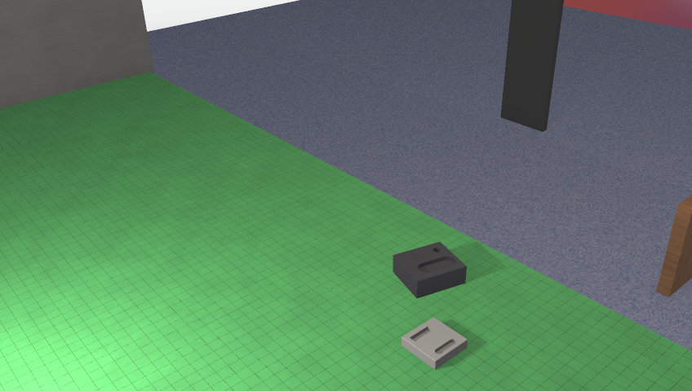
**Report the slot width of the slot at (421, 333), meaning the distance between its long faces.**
11 millimeters

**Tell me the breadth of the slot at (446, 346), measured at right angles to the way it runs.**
11 millimeters

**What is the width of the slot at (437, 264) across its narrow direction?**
30 millimeters

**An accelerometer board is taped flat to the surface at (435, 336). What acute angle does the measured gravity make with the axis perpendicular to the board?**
1 degree

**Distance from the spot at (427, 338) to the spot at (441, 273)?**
142 millimeters

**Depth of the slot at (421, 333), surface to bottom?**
7 millimeters

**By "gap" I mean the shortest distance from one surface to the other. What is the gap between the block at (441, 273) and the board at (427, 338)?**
69 millimeters

